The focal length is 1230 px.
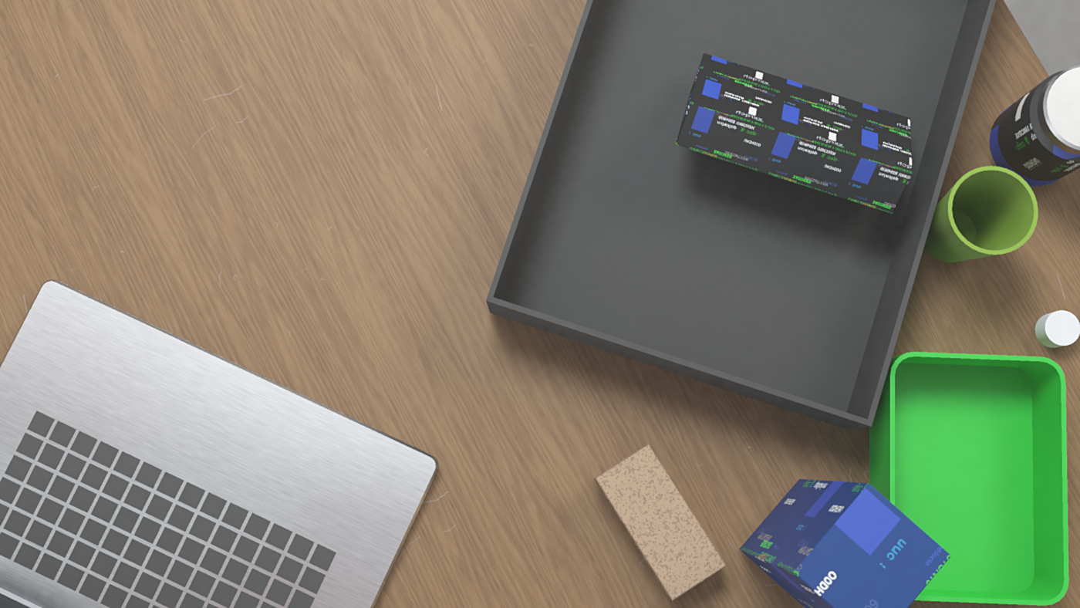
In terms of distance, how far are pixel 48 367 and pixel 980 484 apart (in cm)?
74.4

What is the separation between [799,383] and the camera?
0.980 meters

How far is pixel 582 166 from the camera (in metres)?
1.003

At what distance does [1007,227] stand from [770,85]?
0.212 meters

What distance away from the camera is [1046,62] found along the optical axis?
1561 millimetres

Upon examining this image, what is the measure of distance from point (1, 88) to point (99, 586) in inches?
16.36

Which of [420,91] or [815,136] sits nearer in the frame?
[815,136]

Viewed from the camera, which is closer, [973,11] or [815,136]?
[815,136]

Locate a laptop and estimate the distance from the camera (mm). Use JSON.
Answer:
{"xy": [183, 475], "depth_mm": 961}

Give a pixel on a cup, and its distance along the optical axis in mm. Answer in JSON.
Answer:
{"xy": [983, 216], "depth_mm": 978}

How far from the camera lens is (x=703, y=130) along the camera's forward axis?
92.7 centimetres

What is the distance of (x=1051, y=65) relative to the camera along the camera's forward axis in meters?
1.554

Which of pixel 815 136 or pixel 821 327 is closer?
pixel 815 136

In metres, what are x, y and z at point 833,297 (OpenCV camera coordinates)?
(0.237, -0.005, 0.989)

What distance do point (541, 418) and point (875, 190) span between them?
31.2cm

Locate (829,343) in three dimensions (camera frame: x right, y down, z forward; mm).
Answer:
(233, 32, 984)

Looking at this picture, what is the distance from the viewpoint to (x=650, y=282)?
3.249 feet

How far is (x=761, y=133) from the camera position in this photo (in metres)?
0.918

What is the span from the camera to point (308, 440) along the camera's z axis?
37.99 inches
